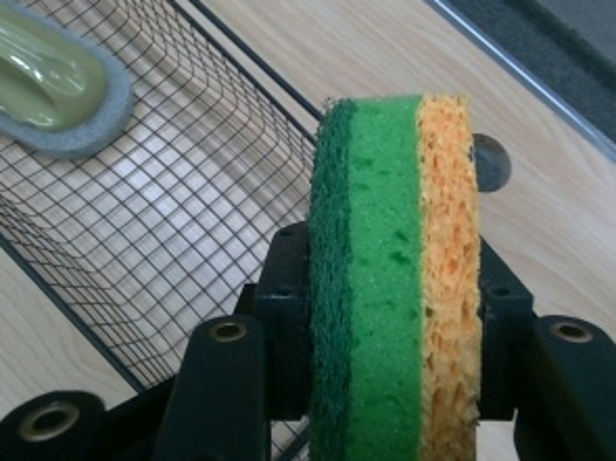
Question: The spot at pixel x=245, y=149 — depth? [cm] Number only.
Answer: 31.6

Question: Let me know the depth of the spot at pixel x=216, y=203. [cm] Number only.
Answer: 30.7

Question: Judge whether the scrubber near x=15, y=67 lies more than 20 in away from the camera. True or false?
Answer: False.

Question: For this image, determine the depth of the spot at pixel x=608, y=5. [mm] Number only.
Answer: 1218

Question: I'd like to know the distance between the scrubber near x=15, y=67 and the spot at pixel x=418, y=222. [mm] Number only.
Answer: 290

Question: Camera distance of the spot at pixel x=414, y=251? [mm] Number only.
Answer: 68

